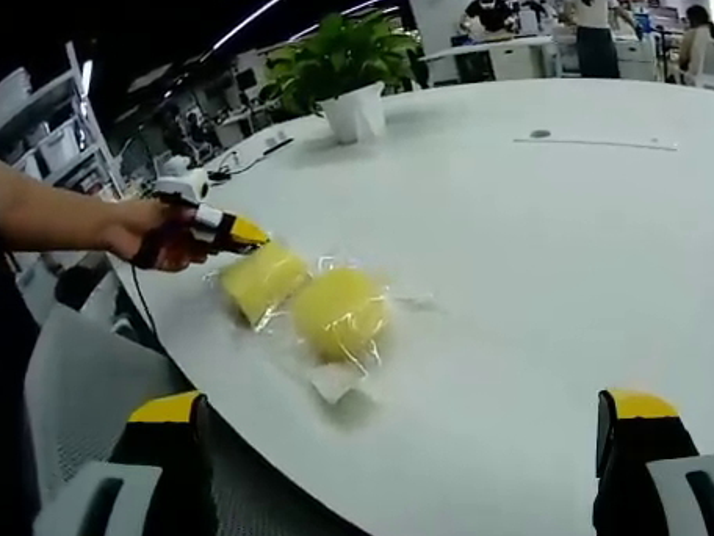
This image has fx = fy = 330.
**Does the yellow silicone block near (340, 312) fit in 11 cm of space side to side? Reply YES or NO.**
YES

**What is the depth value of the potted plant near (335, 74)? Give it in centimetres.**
Around 66.2 cm.

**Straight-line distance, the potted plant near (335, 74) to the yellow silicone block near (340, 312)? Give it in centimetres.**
Approximately 61.9 cm.

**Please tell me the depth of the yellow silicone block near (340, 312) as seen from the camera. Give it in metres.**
Estimated at 0.251 m.

